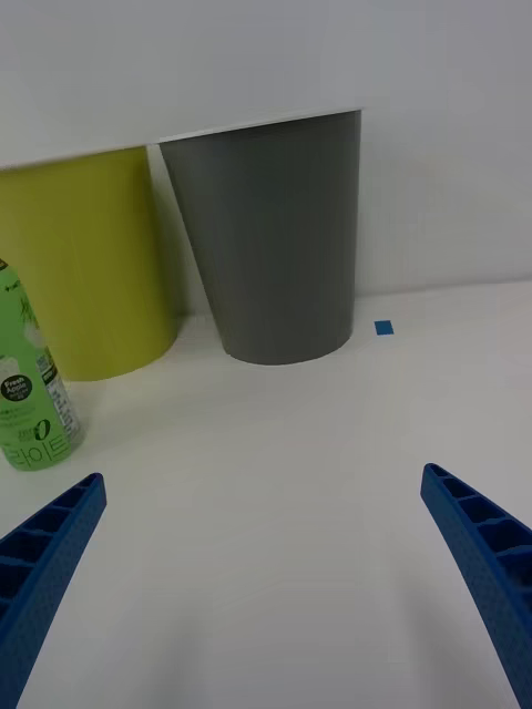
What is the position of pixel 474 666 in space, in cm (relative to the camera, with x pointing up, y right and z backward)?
(-14.0, 9.5, -19.3)

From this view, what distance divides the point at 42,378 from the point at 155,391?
0.125 metres

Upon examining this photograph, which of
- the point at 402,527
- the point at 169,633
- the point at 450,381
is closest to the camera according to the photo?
the point at 169,633

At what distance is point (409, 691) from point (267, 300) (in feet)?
1.035

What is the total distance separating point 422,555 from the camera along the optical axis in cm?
24.4

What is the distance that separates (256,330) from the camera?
0.446 m

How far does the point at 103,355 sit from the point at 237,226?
20.8 cm

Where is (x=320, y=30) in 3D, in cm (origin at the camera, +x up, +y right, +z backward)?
(34.3, 5.9, -45.3)

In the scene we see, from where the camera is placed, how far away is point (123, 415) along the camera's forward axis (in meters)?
0.413

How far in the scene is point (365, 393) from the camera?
393mm

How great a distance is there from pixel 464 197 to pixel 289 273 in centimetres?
27.6

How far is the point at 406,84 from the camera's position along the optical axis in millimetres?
472

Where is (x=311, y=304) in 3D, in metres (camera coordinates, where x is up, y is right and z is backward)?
(0.051, 0.047, -0.430)

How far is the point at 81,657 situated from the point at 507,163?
0.608m

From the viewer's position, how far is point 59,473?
1.152 ft

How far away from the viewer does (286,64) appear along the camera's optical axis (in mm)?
469

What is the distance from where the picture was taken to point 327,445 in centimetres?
33.8

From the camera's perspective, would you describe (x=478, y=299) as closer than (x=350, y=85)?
No

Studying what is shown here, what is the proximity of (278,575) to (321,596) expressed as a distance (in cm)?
2.7

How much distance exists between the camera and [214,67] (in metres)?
0.475

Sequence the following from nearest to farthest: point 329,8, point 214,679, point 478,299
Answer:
point 214,679, point 329,8, point 478,299

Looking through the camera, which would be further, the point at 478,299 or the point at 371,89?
the point at 478,299

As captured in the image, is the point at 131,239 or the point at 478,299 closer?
the point at 131,239
